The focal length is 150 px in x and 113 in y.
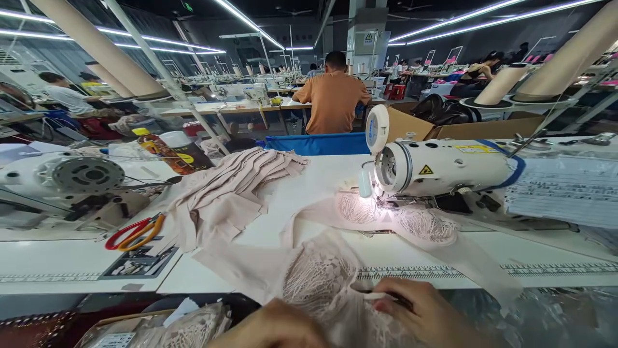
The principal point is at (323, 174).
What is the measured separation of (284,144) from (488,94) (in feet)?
2.602

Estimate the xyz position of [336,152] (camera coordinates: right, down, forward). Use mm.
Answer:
(79, -179, 938)

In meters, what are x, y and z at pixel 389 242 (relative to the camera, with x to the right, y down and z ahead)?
(0.145, 0.200, 0.335)

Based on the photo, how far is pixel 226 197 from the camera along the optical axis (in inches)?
14.96

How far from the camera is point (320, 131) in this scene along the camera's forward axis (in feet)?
4.109

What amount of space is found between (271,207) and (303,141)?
0.588 meters

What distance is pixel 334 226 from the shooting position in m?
0.366

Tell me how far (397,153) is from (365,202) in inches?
8.80

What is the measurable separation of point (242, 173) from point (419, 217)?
1.572ft

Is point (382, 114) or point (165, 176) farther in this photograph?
point (165, 176)

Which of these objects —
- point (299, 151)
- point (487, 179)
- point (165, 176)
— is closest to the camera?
point (487, 179)

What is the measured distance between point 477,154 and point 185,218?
62.6 centimetres

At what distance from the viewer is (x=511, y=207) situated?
246mm

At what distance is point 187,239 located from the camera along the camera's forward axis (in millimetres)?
353

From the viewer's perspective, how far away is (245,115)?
1.635 metres

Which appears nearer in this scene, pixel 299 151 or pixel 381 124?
pixel 381 124

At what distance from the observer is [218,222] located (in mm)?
376

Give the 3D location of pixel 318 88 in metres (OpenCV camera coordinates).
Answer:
(-0.037, -0.811, 1.085)

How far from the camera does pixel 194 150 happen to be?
1.629ft

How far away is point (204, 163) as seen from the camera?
556 millimetres

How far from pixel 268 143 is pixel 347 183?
0.573 meters

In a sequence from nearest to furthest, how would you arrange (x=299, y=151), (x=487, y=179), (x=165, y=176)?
(x=487, y=179) → (x=165, y=176) → (x=299, y=151)
